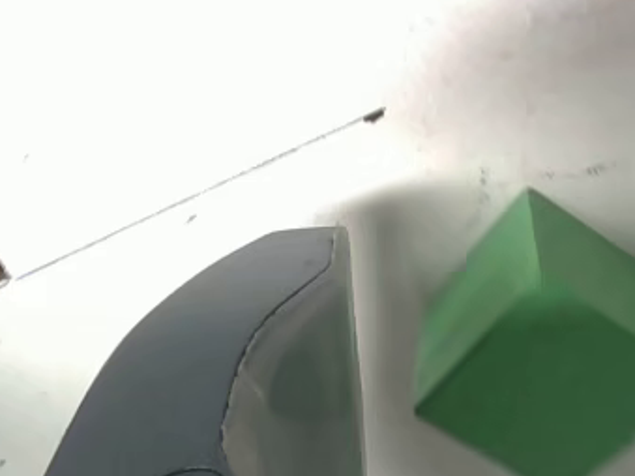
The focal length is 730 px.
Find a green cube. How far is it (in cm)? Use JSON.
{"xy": [562, 360], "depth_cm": 13.5}
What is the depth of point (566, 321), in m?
0.131
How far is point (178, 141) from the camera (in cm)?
16.8
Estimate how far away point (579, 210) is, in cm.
16.1
